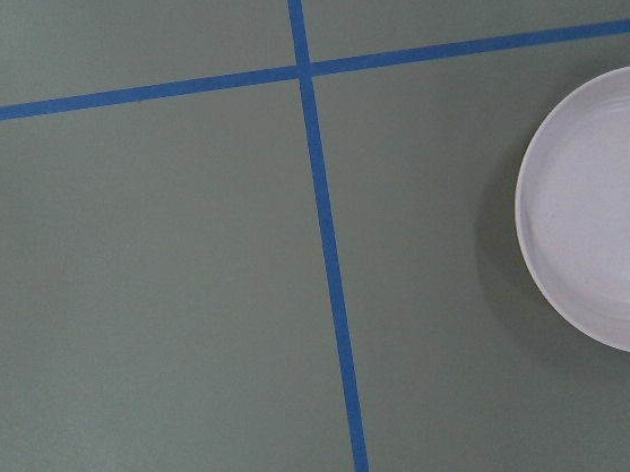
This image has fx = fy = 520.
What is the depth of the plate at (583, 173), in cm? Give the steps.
Physical span ≈ 16.6 cm
Edge pixels: (581, 86), (581, 331)
Span in the image = 331 - 86 = 245 px
Distance from the camera = focal length · physical span / span in the image = 520 · 16.6 / 245 = 35.2 cm
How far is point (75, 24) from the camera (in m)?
0.386
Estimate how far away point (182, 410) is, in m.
0.383
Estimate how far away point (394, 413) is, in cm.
38.3
